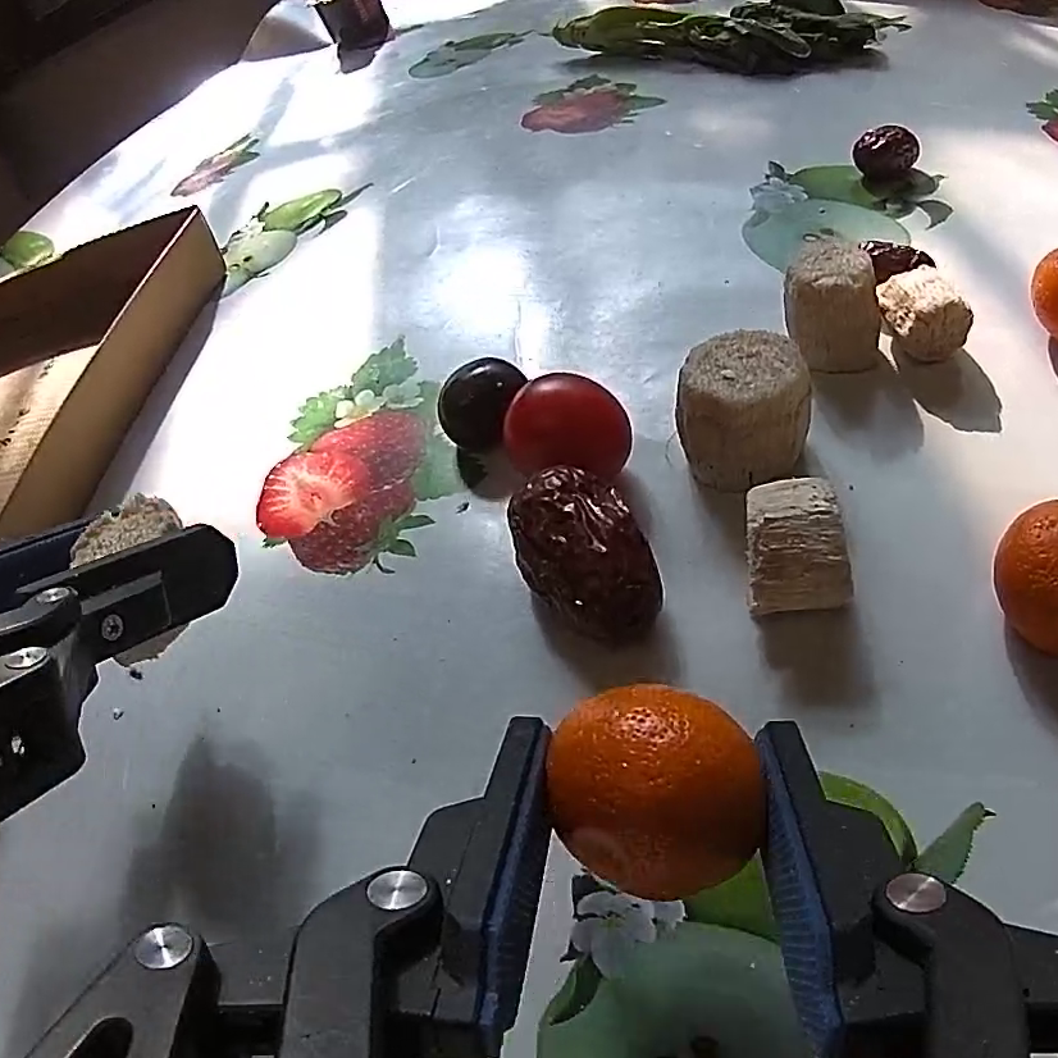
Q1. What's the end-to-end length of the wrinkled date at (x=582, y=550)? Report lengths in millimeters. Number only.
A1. 43

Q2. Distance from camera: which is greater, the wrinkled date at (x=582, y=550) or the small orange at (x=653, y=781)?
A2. wrinkled date

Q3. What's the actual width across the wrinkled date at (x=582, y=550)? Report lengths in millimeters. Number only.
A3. 27

